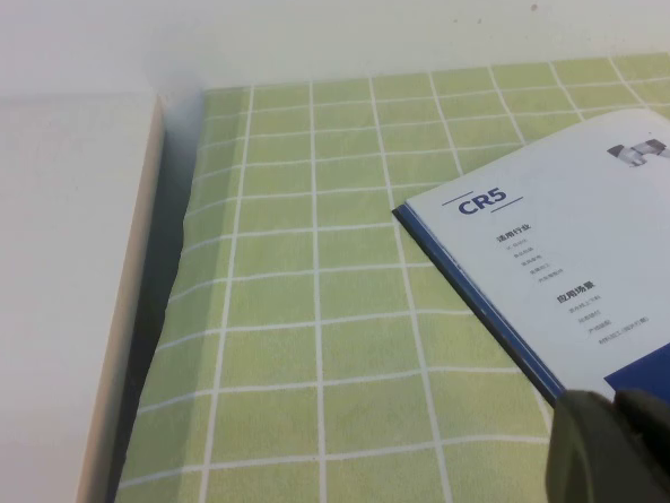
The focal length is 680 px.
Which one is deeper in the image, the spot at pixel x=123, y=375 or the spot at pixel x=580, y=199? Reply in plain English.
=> That would be the spot at pixel x=580, y=199.
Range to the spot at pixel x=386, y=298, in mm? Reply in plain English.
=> 363mm.
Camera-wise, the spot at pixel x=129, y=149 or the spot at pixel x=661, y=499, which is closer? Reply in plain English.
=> The nearer one is the spot at pixel x=661, y=499.
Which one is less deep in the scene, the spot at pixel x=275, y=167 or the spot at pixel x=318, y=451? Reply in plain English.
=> The spot at pixel x=318, y=451 is nearer the lens.
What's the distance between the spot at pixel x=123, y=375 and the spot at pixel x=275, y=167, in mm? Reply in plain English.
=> Just about 185mm.
